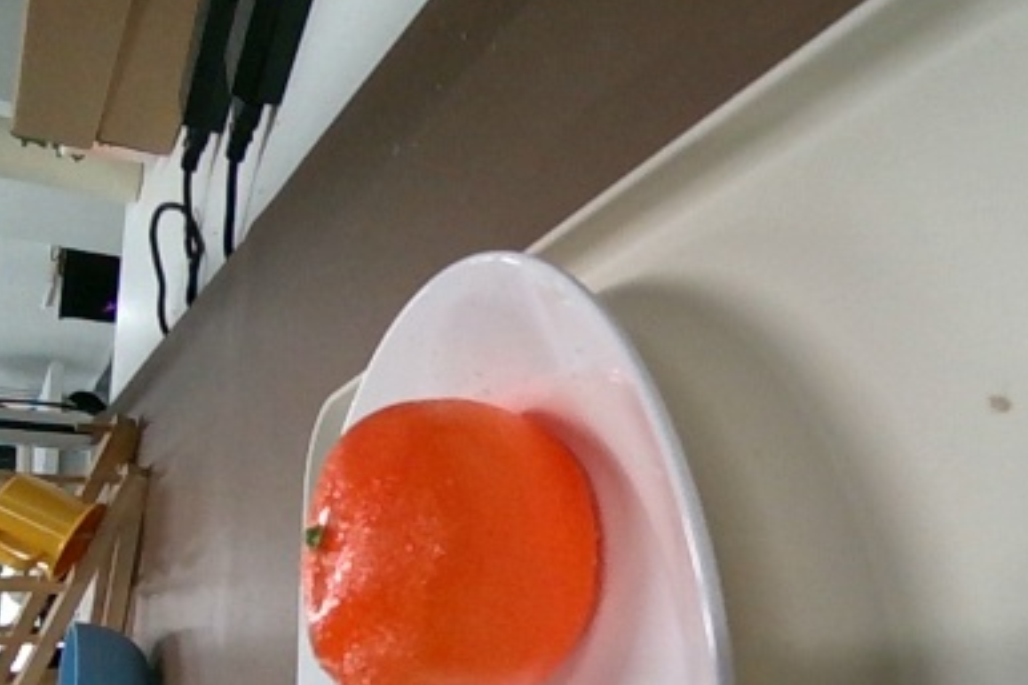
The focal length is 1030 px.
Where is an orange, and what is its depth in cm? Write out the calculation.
Position in the image: (451, 569)
Edge pixels: (304, 559), (597, 559)
Size in pixels = 597 - 304 = 293 px
Physical size ≈ 6.5 cm
Distance = focal length · physical size / size in pixels = 1030 · 6.5 / 293 = 22.8 cm
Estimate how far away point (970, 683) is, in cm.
16.0
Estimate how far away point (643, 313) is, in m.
0.243
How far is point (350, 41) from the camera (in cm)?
49.2
